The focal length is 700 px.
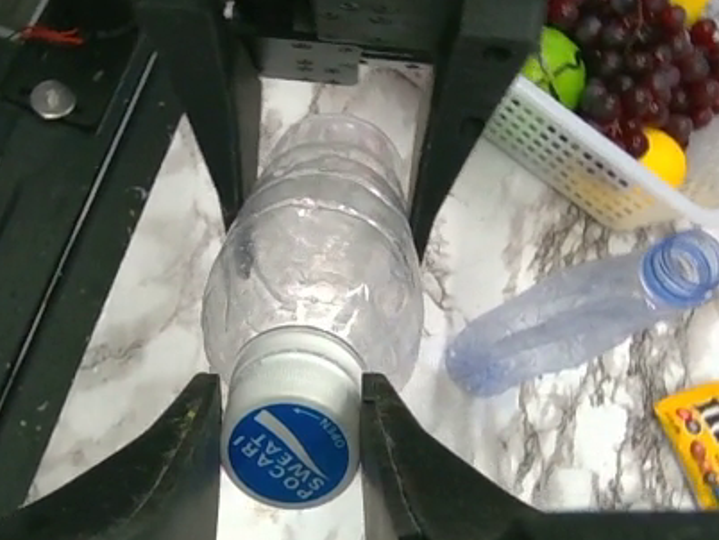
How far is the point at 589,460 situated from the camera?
1.648ft

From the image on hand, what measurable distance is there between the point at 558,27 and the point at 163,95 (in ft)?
0.984

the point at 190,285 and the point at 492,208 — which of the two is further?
the point at 492,208

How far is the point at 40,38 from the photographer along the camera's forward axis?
50.3 cm

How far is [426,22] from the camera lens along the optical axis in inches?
8.05

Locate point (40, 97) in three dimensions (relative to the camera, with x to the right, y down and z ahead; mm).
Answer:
(-224, -121, 485)

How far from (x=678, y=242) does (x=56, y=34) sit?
0.437 meters

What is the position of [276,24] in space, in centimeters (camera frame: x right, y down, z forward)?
(-2.7, -8.0, 23.0)

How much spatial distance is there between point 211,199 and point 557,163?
25.9cm

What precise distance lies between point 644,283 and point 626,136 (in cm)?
22.2

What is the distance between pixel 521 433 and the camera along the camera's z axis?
0.496 metres

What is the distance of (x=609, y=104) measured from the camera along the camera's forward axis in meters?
0.504

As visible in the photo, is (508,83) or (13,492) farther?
(13,492)

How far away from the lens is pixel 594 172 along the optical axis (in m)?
0.517

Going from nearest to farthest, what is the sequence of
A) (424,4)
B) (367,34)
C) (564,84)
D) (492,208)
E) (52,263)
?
(424,4) < (367,34) < (52,263) < (564,84) < (492,208)

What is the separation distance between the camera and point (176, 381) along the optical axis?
1.457ft

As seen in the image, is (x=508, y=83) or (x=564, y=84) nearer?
(x=508, y=83)

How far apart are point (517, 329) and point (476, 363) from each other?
5.8 cm

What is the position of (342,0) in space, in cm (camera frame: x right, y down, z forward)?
(-0.5, -7.4, 19.6)

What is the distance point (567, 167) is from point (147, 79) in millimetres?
320

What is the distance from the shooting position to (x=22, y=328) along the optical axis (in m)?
0.433

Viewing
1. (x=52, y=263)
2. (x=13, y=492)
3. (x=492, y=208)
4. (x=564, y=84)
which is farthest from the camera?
(x=492, y=208)

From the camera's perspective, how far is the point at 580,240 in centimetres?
57.3
